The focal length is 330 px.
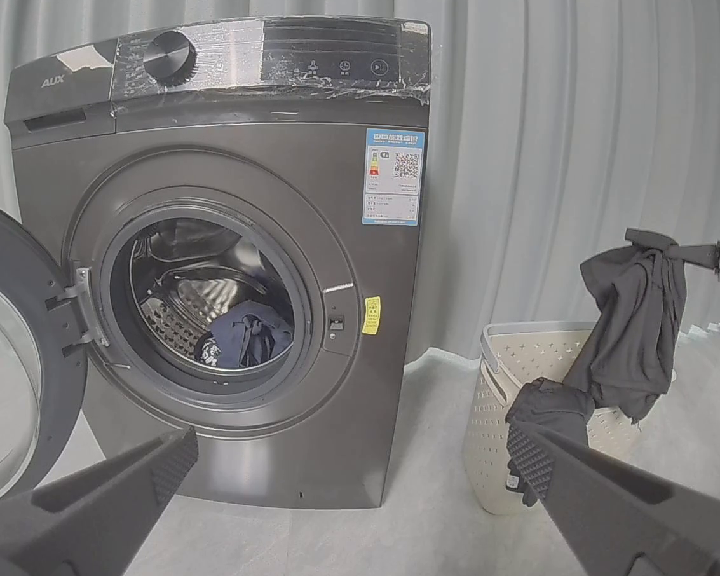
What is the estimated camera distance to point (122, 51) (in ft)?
0.914

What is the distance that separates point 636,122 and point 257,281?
1275mm

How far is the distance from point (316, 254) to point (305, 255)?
15 millimetres

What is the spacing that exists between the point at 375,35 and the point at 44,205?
501mm

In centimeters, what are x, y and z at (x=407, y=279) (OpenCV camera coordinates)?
(6.0, -1.1, 41.6)

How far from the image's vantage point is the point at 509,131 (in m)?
0.844

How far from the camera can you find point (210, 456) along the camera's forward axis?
54.0cm

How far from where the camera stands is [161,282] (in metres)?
0.700

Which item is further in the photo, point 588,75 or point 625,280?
point 588,75

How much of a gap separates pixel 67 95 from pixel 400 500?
92.7 cm

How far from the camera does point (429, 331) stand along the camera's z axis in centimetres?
113.7

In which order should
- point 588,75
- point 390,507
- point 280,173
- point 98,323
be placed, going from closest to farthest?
point 280,173 → point 98,323 → point 390,507 → point 588,75

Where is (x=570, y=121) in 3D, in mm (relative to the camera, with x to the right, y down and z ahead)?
(661, -502, 847)

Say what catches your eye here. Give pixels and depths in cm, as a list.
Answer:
- drum (210,305): 74.8 cm

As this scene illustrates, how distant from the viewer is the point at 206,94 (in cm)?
30.5

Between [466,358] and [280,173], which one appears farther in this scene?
[466,358]

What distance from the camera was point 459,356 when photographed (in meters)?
1.180

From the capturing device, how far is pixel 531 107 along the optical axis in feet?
2.762
